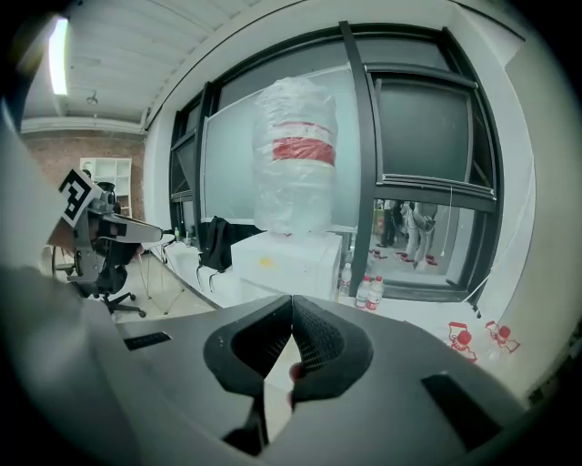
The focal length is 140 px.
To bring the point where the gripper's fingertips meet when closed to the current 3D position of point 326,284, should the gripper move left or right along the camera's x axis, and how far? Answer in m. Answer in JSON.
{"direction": "right", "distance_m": 0.082}

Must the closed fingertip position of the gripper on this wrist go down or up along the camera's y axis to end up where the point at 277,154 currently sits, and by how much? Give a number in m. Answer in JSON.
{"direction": "up", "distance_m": 0.231}

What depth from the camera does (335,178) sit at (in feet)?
1.225

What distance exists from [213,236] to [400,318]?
59.53 inches

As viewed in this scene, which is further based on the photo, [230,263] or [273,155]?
[230,263]

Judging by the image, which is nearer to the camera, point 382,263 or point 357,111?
point 357,111

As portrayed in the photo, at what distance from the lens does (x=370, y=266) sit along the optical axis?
84.6 cm

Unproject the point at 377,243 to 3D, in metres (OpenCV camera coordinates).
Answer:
(0.554, 0.103, 0.815)

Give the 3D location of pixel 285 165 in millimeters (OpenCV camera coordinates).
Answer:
(-19, -148, 309)

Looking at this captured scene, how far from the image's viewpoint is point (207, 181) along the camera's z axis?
1.364 metres

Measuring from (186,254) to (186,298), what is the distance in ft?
1.680

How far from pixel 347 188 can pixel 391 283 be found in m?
0.718

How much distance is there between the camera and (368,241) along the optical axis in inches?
28.10

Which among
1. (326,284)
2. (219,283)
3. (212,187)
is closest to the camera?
(326,284)

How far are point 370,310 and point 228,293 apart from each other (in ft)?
3.159

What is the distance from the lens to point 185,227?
73.74 inches

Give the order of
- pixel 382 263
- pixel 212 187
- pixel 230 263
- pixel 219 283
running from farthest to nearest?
pixel 212 187 > pixel 230 263 > pixel 219 283 > pixel 382 263

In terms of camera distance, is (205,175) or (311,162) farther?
(205,175)

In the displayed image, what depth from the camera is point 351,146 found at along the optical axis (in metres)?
0.736

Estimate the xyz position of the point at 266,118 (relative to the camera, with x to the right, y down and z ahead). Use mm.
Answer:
(-68, -286, 304)

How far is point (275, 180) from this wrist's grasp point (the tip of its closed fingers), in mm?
274

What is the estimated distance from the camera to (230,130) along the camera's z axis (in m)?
1.116

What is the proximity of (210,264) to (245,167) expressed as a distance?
0.919 meters

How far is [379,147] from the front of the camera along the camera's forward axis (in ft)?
2.046

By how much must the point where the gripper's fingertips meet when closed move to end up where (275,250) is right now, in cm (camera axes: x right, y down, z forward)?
(-3.4, 0.3, 22.4)

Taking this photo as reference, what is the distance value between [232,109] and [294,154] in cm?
142.1

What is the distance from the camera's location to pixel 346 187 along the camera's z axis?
79.8cm
